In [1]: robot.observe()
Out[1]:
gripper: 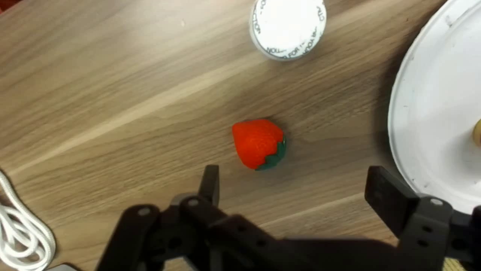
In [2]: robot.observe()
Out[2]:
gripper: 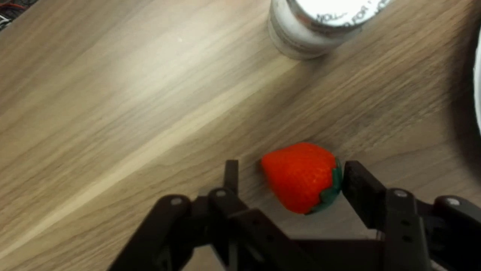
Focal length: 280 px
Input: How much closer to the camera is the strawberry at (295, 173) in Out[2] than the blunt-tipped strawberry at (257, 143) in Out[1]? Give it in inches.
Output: 2.5
